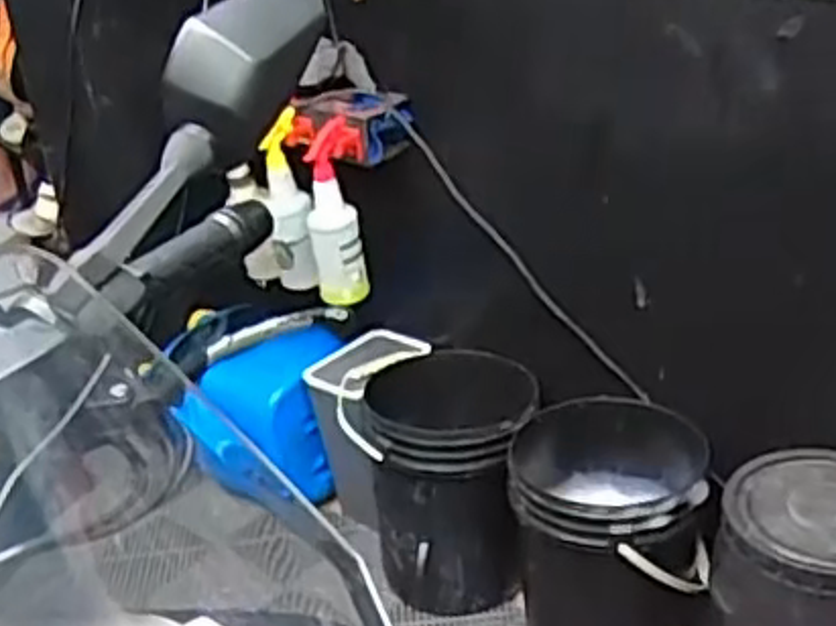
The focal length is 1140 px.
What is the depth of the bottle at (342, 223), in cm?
197.2
